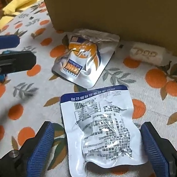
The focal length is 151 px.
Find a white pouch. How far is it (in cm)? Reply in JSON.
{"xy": [103, 132], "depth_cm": 11.2}
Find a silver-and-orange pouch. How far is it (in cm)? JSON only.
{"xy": [83, 58], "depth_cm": 16.3}
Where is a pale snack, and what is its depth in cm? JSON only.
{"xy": [147, 54], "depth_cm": 15.8}
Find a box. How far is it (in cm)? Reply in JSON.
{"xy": [154, 7], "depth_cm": 13.2}
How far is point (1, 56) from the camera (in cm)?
10.8
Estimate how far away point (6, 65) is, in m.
0.109
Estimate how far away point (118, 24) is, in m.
0.174
